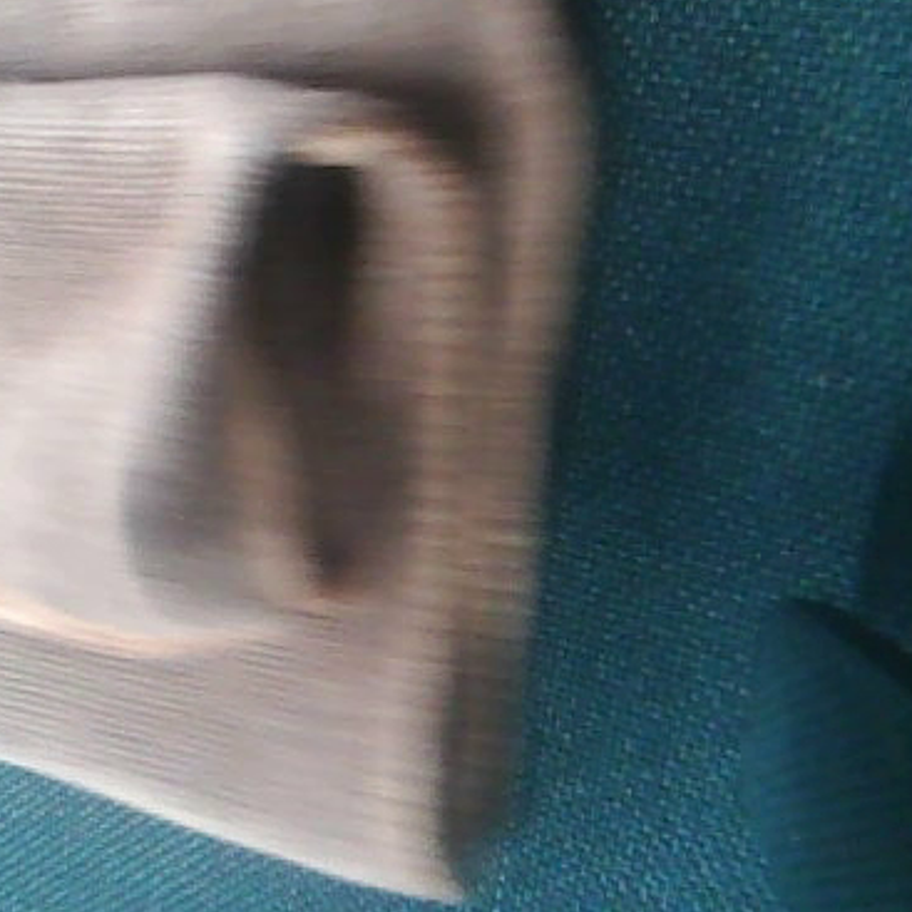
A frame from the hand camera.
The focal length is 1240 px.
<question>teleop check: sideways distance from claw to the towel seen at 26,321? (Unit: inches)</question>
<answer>Left by 1.5 in</answer>
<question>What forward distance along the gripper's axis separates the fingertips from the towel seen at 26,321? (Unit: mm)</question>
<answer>Approx. 51 mm</answer>
